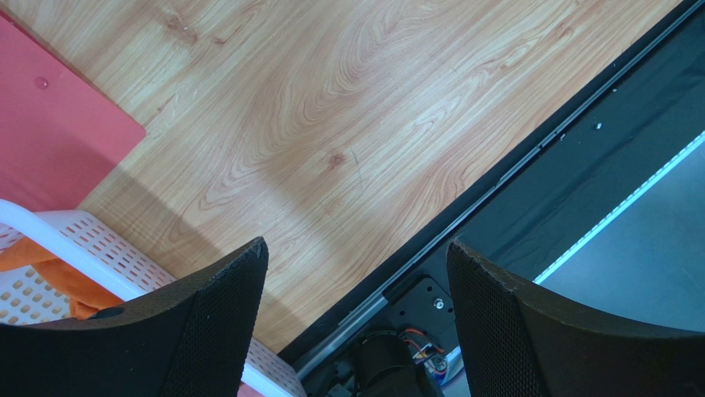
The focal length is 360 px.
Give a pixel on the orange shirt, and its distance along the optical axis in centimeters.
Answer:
(49, 277), 27.1 centimeters

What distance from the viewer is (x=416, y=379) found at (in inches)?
11.20

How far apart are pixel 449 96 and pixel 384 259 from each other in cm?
17.8

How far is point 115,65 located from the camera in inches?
11.32

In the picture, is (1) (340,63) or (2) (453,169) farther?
(2) (453,169)

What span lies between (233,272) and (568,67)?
388mm

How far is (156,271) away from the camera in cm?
31.1

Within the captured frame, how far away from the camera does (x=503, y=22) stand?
0.334 metres

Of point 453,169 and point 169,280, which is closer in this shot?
point 169,280

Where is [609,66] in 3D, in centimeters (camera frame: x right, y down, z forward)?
(26.2, -14.1, 36.7)

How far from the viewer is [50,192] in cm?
30.2

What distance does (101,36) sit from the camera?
0.280 meters

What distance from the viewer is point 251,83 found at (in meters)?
0.310

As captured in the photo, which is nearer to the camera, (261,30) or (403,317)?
(261,30)

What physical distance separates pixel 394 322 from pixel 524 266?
0.164 metres

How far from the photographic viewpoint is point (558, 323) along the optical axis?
0.068m

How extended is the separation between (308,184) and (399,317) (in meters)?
0.180

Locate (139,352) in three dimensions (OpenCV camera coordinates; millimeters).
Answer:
(-38, 26, 62)
